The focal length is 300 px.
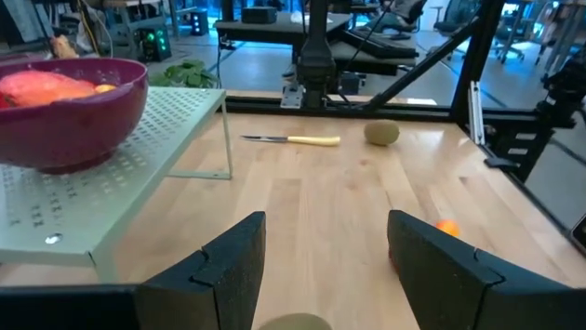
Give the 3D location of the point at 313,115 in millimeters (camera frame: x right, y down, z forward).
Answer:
(53, -125, 768)

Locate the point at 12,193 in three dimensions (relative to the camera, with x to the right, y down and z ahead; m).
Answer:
(-0.214, 0.022, 0.230)

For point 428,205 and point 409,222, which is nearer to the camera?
point 409,222

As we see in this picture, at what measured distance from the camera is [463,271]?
0.206ft

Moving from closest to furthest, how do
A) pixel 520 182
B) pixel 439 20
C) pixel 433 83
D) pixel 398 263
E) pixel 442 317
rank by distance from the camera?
1. pixel 442 317
2. pixel 398 263
3. pixel 520 182
4. pixel 433 83
5. pixel 439 20

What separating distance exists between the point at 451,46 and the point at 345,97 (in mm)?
274

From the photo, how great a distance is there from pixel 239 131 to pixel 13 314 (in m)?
0.66

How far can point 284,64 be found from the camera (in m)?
3.88

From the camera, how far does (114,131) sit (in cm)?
23.4

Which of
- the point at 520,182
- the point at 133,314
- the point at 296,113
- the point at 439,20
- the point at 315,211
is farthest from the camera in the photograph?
the point at 439,20

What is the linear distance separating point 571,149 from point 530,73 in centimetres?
179.4

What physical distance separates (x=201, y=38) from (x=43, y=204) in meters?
5.72

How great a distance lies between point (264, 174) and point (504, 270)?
1.589 ft

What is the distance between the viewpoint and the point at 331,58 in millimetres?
702

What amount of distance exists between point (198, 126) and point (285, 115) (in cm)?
43.5

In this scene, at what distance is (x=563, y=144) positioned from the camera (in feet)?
8.77

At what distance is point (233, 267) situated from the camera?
0.07 meters

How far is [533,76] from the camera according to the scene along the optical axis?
374.0cm

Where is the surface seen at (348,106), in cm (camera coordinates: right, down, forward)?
(14.4, -15.2, 78.4)

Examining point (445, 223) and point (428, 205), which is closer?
point (445, 223)

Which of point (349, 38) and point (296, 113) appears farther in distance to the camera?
point (349, 38)

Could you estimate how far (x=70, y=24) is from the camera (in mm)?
3844

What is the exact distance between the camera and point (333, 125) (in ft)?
2.37
